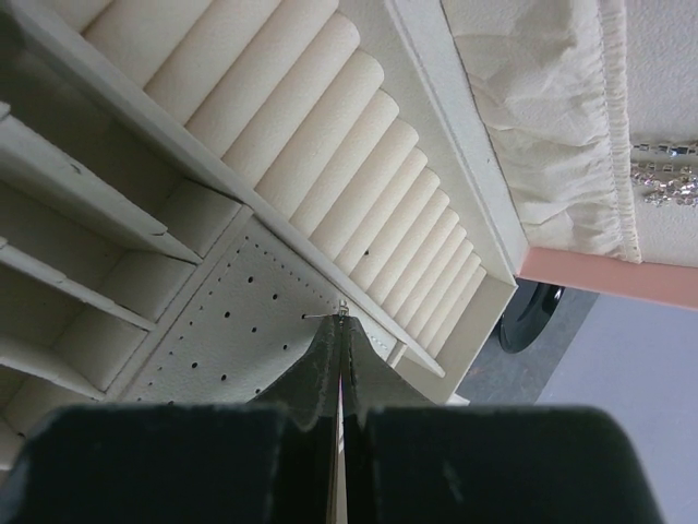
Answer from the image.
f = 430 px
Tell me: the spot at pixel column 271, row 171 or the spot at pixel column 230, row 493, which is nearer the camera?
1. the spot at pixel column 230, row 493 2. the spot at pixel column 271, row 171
1
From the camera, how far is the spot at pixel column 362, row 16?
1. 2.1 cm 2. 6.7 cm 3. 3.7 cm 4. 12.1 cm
4
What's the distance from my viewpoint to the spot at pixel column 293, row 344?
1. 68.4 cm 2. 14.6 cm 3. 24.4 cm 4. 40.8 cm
2
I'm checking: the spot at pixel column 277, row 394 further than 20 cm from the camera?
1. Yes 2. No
2
